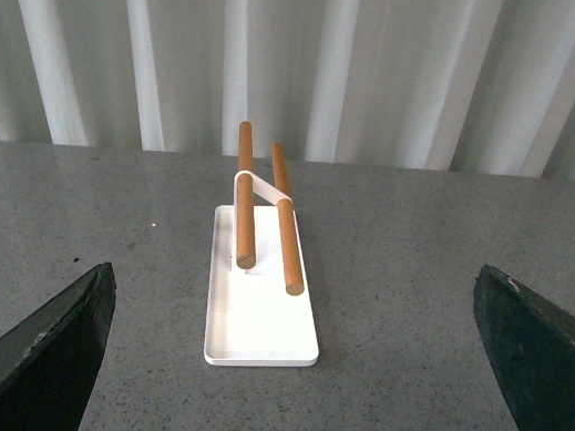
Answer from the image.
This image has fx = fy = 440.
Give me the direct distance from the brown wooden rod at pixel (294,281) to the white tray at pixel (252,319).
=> 11.7 cm
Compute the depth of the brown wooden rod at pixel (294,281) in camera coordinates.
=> 35.1 cm
